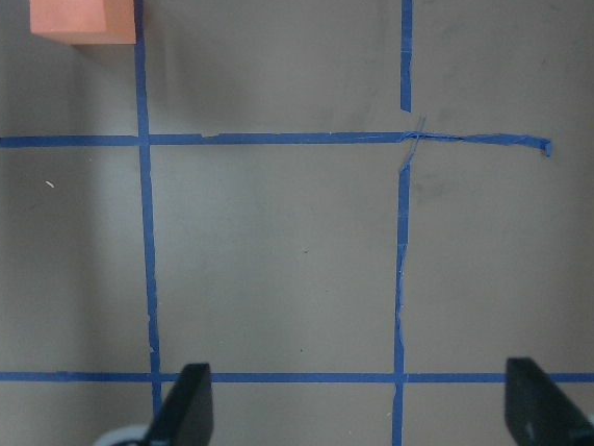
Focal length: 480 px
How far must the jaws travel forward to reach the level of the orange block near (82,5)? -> 24.3 cm
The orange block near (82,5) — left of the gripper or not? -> Yes
